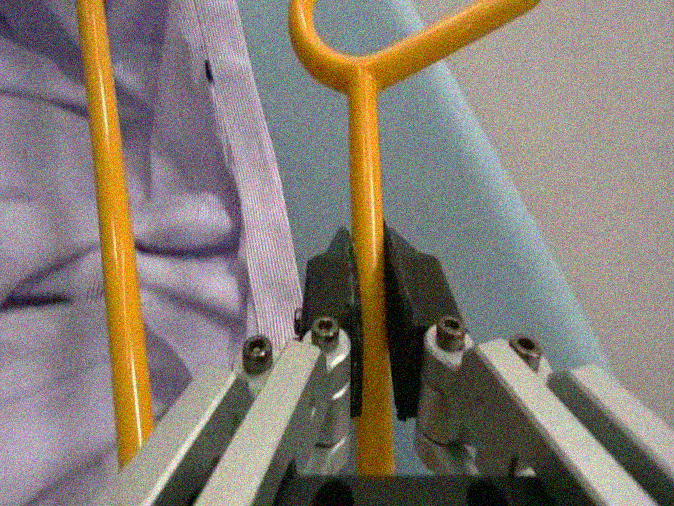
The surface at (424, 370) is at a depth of 3.4 inches.
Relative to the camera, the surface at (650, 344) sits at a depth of 19.5 inches.
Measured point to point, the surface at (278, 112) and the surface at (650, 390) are 26.8 inches apart.
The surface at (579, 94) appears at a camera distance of 21.0 inches.
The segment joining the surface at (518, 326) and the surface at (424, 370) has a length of 17.5 inches.
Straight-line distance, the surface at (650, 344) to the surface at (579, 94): 11.8 inches.
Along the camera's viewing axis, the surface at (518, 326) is 18.3 inches out.
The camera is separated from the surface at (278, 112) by 25.3 inches.
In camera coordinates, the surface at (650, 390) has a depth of 19.4 inches.
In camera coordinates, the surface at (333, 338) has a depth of 3.3 inches.
